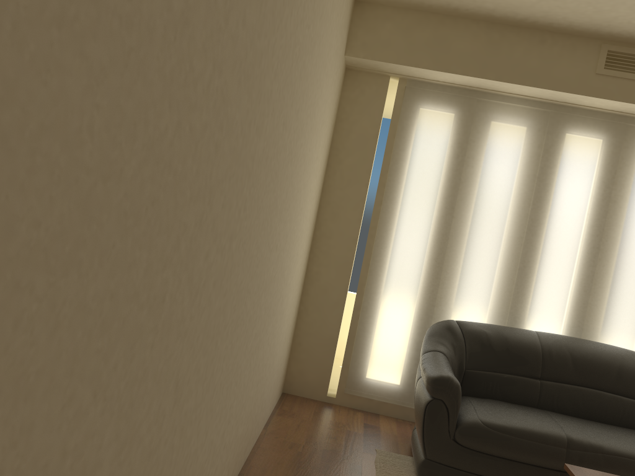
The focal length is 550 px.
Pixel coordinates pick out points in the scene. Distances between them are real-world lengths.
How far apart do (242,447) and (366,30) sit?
2.91 meters

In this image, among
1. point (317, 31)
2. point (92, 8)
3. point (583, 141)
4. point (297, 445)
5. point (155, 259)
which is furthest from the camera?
point (583, 141)

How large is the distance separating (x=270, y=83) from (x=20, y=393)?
1348 millimetres

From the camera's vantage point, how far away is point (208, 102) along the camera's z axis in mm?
1286

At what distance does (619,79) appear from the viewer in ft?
12.5

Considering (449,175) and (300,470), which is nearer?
(300,470)

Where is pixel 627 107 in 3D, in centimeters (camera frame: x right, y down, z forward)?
(220, -93, 390)

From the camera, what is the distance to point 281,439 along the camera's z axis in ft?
11.3

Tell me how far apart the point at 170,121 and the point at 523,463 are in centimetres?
299

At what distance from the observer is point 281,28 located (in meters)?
1.86

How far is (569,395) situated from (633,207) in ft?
4.87

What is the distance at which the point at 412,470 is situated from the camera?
132 inches

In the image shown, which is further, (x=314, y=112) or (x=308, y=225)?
(x=308, y=225)

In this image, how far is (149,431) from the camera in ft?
4.36

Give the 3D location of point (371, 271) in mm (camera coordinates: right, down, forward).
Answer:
(416, 257, 4265)

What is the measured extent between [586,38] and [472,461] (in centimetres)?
292

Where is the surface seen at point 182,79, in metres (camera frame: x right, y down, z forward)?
(-0.27, -0.32, 1.11)

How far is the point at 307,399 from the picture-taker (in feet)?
14.1

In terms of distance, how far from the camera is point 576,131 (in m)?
4.10

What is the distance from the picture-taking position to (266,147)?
200 centimetres

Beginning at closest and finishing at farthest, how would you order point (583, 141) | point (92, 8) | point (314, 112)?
point (92, 8) < point (314, 112) < point (583, 141)

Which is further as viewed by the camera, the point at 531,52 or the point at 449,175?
the point at 449,175

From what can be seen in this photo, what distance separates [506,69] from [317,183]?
156cm
